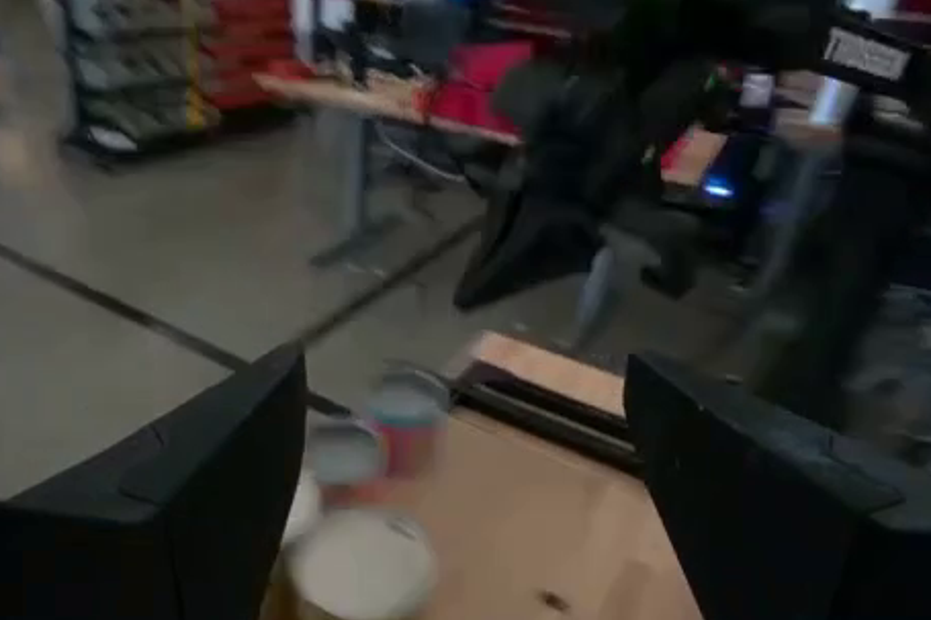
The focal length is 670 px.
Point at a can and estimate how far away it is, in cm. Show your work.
Location: (363, 567)
Edge pixels: (291, 569), (434, 569)
Apparent size = 434 - 291 = 143 px
Physical size ≈ 6.8 cm
Distance = focal length * physical size / apparent size = 670 * 6.8 / 143 = 31.9 cm
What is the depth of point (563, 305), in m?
2.881
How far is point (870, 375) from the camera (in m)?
2.446
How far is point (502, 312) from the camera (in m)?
2.801
